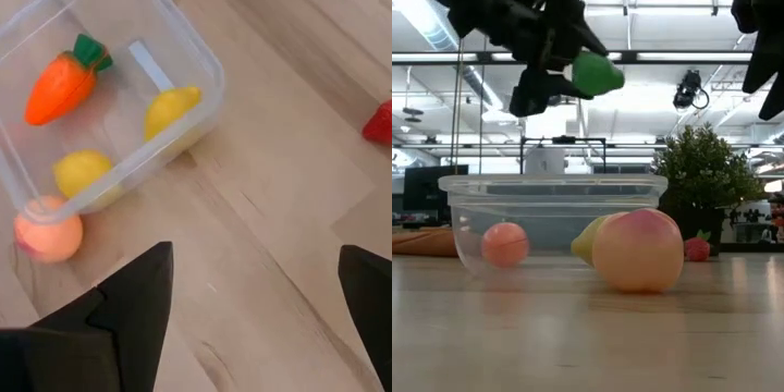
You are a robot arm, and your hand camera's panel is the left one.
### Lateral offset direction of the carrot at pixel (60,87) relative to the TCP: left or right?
left

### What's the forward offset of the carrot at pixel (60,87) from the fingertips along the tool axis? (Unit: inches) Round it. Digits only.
8

